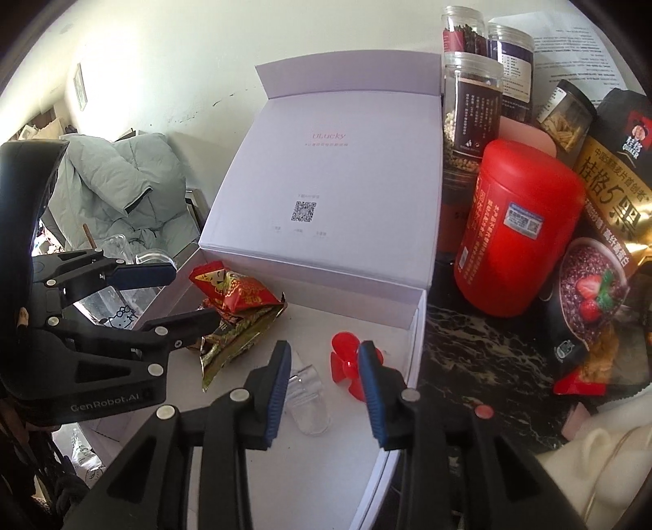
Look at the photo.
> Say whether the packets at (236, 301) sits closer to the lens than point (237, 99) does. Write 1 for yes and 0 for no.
1
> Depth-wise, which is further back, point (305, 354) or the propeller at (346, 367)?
point (305, 354)
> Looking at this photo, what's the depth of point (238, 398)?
7.4 cm
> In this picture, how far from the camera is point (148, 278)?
15.5 cm
